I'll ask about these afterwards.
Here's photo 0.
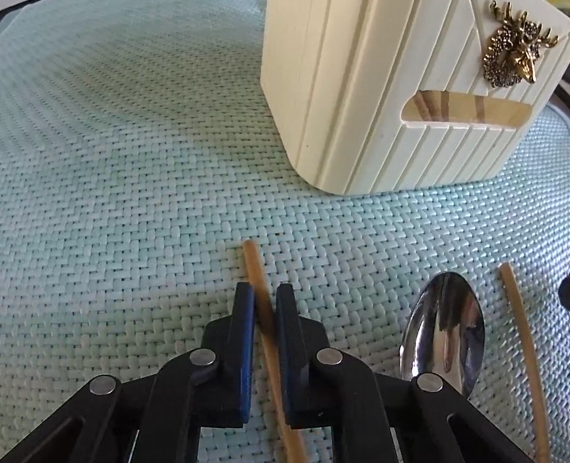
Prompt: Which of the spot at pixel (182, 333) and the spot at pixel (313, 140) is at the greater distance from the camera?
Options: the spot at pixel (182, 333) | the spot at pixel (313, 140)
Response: the spot at pixel (313, 140)

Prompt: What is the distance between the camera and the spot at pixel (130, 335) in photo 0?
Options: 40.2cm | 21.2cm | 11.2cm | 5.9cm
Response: 11.2cm

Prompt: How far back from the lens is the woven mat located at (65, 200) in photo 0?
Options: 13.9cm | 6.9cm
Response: 13.9cm

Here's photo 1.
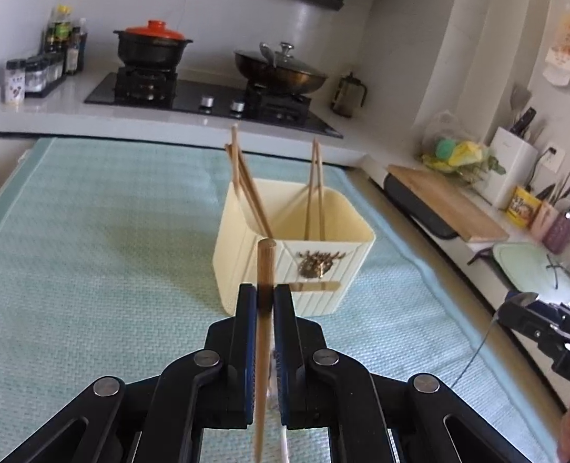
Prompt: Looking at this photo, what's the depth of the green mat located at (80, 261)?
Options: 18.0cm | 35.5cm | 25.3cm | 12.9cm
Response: 35.5cm

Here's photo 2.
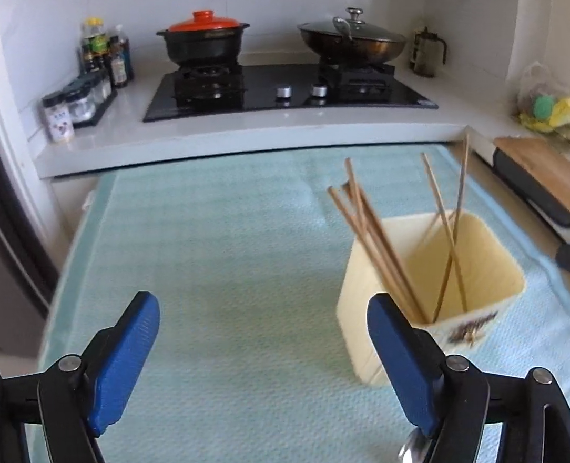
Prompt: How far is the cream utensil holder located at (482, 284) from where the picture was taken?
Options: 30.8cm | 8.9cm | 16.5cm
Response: 30.8cm

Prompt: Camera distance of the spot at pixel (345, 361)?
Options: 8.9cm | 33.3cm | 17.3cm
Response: 33.3cm

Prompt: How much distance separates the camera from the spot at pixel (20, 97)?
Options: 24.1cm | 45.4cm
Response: 45.4cm

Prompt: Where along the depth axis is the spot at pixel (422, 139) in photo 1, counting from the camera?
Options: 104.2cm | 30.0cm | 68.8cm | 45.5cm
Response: 104.2cm

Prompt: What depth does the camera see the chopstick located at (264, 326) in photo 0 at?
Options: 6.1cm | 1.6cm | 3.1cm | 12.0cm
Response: 12.0cm

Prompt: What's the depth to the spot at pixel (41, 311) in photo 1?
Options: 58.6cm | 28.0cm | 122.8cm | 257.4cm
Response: 28.0cm

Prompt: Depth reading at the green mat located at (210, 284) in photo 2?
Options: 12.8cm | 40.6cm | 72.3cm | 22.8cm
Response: 40.6cm

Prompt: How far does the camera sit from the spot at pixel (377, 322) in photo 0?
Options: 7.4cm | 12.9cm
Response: 12.9cm

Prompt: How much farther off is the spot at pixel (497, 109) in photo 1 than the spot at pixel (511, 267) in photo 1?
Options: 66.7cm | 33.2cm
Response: 33.2cm

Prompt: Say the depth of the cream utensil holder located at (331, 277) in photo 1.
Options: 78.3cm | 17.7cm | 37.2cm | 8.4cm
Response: 37.2cm

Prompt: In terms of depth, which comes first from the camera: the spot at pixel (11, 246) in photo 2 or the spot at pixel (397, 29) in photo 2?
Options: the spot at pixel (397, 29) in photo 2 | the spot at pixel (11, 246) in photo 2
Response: the spot at pixel (11, 246) in photo 2

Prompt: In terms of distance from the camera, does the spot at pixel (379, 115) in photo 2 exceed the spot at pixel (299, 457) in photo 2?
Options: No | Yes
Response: Yes

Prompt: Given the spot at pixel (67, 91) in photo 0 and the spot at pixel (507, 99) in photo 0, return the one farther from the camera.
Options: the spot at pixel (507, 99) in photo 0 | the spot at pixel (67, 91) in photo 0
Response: the spot at pixel (67, 91) in photo 0

